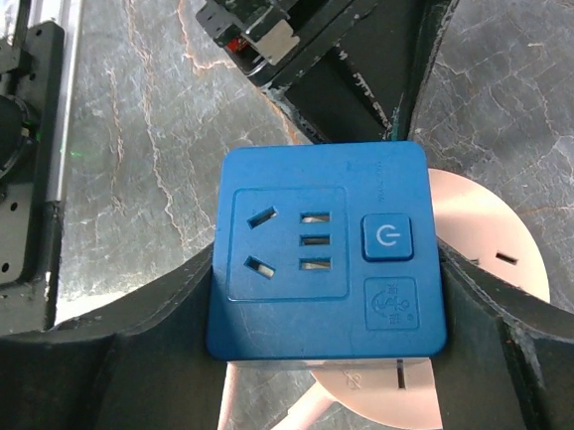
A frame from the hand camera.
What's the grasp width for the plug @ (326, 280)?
The plug @ (326, 280) is roughly 2.3 in across.
